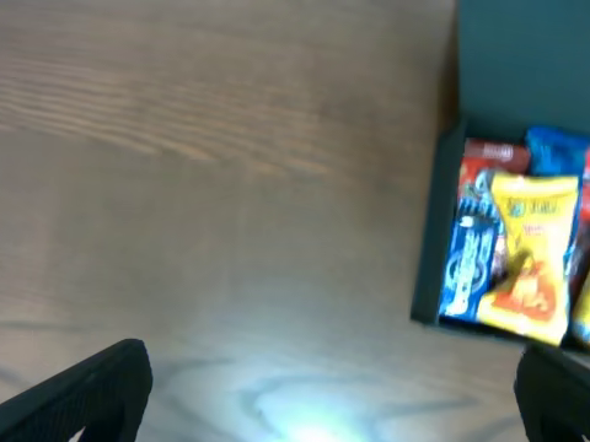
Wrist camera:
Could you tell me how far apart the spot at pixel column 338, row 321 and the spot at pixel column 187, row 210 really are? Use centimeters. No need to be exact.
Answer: I'd say 18 centimeters.
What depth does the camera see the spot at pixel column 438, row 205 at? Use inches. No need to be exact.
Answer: Close to 14 inches.
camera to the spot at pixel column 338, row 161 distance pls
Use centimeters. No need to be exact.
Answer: Its depth is about 40 centimeters.
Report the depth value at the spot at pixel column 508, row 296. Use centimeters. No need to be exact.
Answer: I'd estimate 28 centimeters.
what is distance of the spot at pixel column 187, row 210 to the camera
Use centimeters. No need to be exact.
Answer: It's roughly 40 centimeters from the lens.
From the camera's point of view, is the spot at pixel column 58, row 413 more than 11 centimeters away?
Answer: No.
